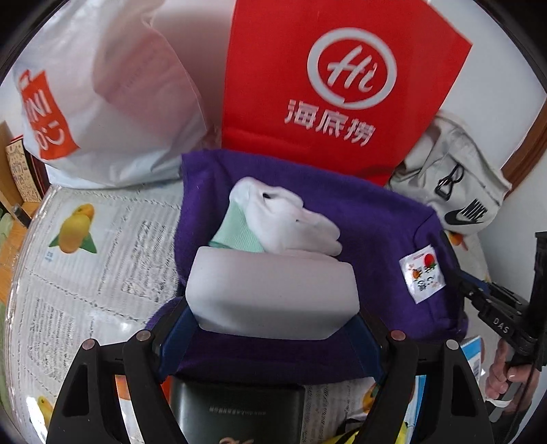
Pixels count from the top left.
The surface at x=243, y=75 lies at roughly 15.2 cm from the camera.
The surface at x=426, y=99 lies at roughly 13.7 cm from the camera.
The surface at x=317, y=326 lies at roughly 9.8 cm from the camera.
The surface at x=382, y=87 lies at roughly 14.1 cm from the camera.
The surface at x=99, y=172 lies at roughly 15.4 cm from the camera.
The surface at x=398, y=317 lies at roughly 19.5 cm from the camera.
